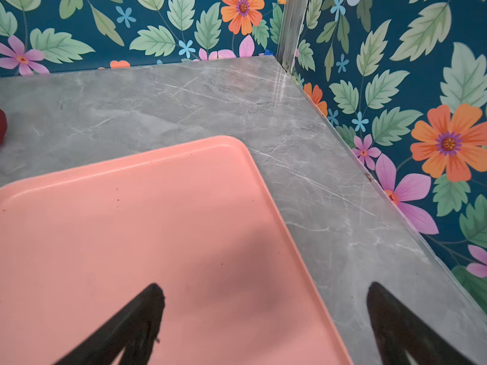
how much further does the gripper need to advance to be level with the pink tray seen at (171, 217)
No need to be exact.

roughly 114 mm

How far sideways must you move the gripper to be aligned with the pink tray seen at (171, 217)? No need to be exact.

left by 95 mm

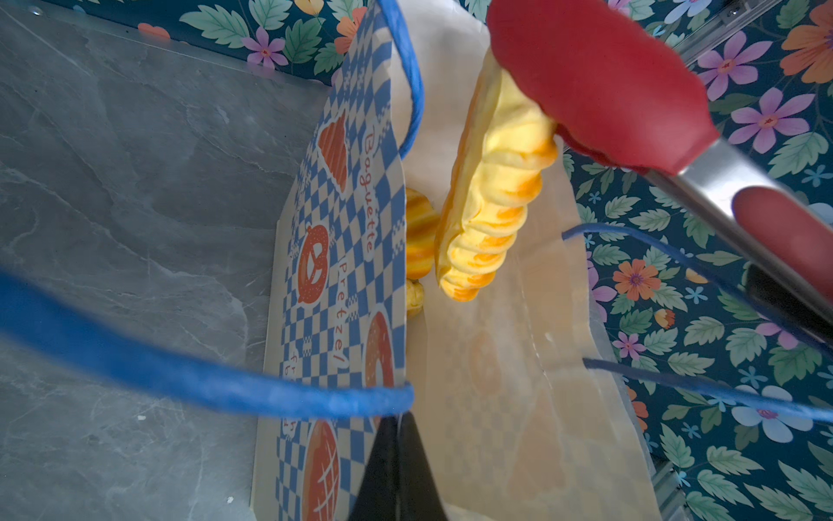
how much further does the gripper need to advance to be level with the glossy yellow oblong toy loaf seen at (507, 149)
No need to be exact.

roughly 82 mm

How far sideways must you move the gripper to be aligned with the glossy yellow oblong toy loaf seen at (507, 149)? No need to be exact.

right by 52 mm

